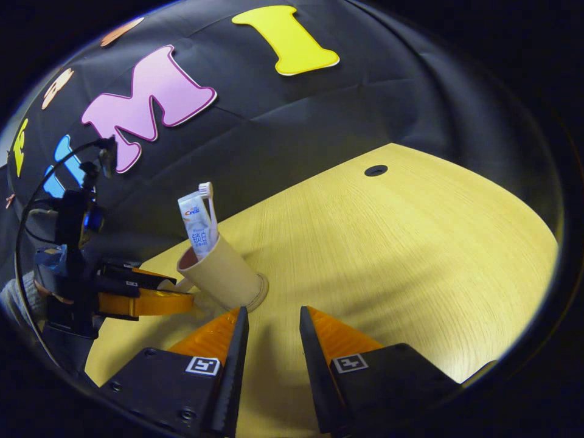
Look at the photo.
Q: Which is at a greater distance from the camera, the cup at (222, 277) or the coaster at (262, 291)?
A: The coaster.
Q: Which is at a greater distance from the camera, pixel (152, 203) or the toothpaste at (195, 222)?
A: Pixel (152, 203).
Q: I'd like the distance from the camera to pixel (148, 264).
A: ~60.8 centimeters.
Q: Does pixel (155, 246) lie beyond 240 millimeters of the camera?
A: Yep.
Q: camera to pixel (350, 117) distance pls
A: ~43.9 centimeters.
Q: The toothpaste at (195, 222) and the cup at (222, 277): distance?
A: ~9.5 centimeters.
